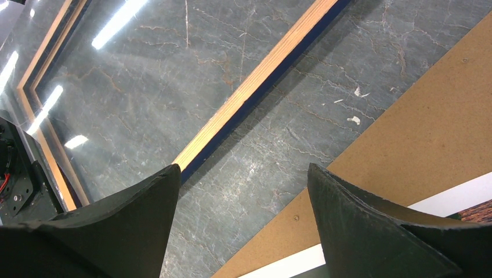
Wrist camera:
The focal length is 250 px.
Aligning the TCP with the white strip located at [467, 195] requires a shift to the right.
